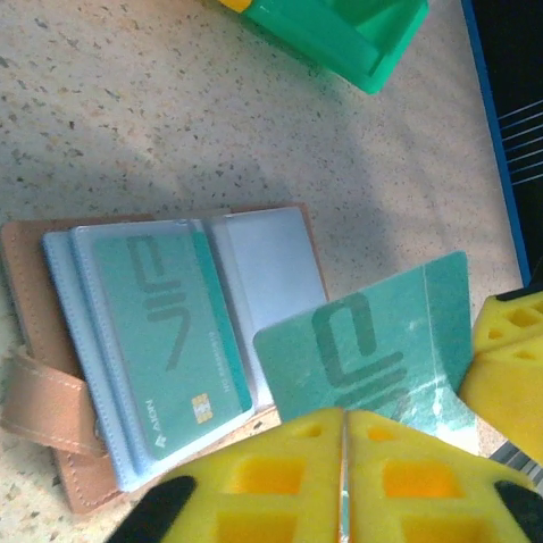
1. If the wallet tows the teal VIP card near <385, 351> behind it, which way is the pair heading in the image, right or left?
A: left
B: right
A
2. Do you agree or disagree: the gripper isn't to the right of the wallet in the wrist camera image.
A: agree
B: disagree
B
